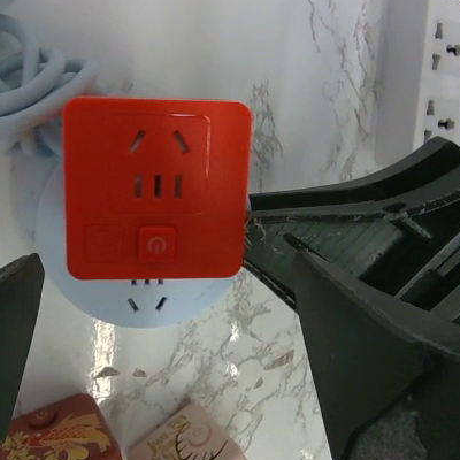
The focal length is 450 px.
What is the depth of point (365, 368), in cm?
9.4
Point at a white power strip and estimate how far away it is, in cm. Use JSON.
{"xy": [429, 47], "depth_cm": 29.1}
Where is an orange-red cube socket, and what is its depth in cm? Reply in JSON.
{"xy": [158, 167], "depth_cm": 14.2}
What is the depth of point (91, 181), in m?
0.141
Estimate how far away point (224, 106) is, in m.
0.143
